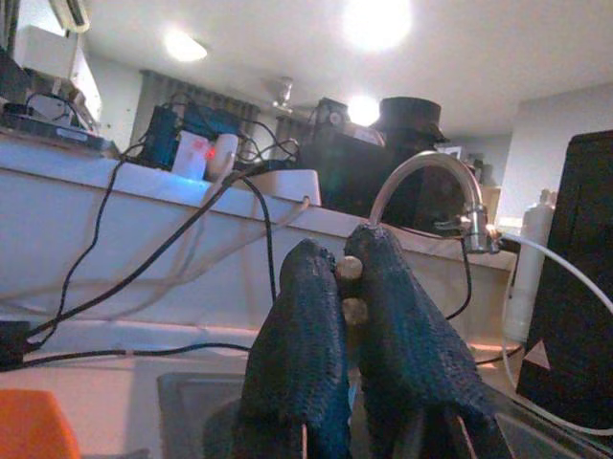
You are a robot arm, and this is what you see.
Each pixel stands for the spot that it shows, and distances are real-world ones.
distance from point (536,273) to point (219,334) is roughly 525 millimetres
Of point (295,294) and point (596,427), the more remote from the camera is point (596,427).
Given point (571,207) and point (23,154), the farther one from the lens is point (571,207).
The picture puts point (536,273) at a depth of 642 millimetres.
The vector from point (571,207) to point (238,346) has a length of 553 millimetres.
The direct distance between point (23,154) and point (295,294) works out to 468 millimetres.
